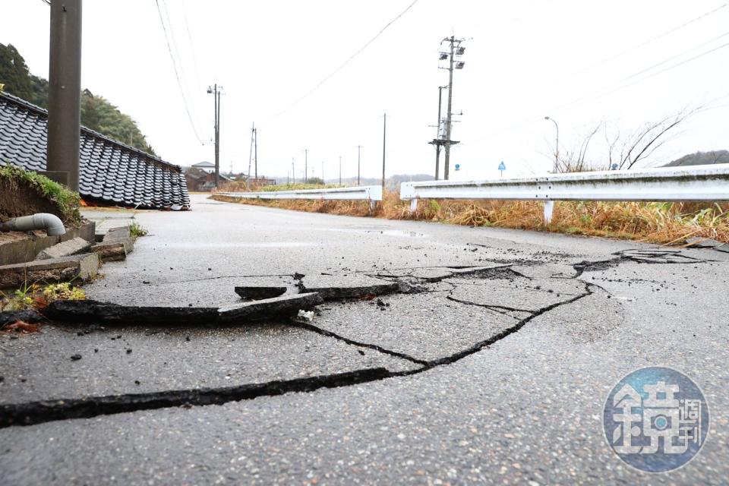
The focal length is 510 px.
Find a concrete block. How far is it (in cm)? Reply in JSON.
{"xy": [65, 249], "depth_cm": 301.5}
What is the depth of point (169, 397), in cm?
163.0
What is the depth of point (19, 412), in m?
1.535
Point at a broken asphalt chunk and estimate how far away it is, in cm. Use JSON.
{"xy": [177, 314], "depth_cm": 212.2}
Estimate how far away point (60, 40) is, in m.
3.691
